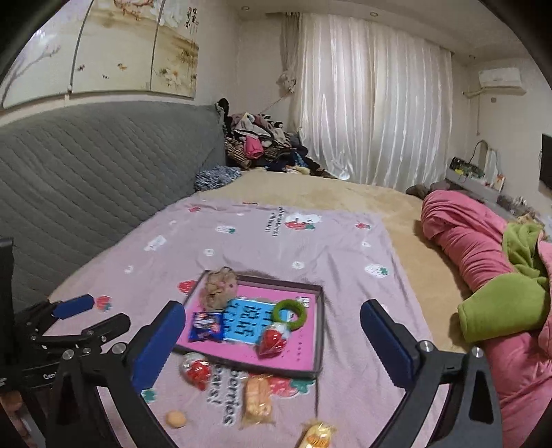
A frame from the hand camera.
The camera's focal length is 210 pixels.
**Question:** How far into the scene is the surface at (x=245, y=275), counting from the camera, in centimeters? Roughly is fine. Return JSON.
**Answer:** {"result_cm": 53}

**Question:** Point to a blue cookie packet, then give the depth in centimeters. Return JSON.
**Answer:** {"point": [205, 326], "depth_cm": 39}

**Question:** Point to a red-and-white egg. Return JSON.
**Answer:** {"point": [272, 339]}

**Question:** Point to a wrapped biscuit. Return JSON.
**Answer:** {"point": [257, 398]}

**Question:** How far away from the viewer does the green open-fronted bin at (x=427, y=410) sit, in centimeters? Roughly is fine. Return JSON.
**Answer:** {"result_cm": null}

